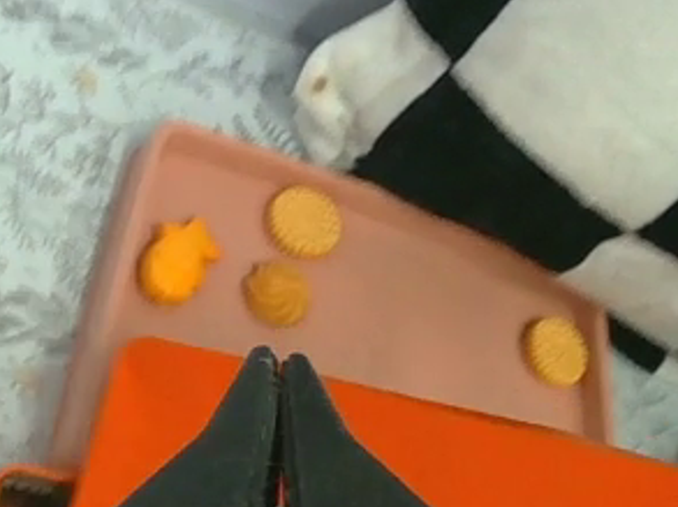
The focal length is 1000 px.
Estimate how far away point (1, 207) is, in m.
0.562
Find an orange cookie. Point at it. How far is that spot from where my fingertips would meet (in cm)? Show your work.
Where the fingertips would meet: at (284, 372), depth ≈ 14.9 cm
Orange cookie: at (304, 218), depth ≈ 61.7 cm
Forward = object depth - fingertip depth = 61.7 - 14.9 = 46.8 cm
Right of the fingertips ≈ 0.5 cm
Down from the fingertips ≈ -3.6 cm
Total distance = √(forward² + right² + down²) = √(46.8² + 0.5² + (-3.6)²) = 46.9 cm
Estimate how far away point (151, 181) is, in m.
0.573
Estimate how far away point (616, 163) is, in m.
0.565
